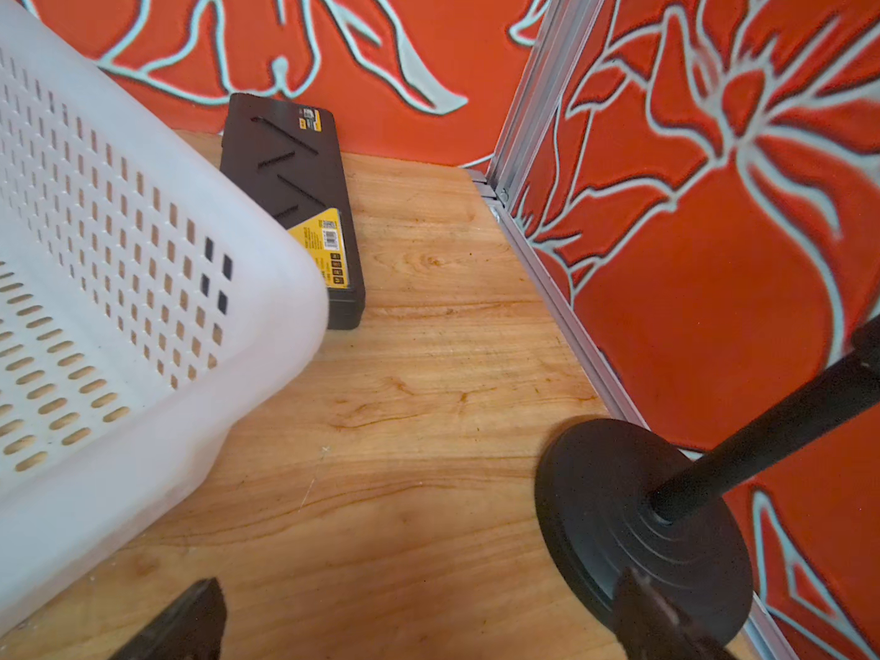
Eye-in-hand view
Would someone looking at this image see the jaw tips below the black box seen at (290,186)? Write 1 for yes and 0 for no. 1
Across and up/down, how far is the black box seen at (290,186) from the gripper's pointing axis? left by 9.7cm; up by 6.0cm
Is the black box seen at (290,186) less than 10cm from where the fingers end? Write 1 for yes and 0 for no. 0
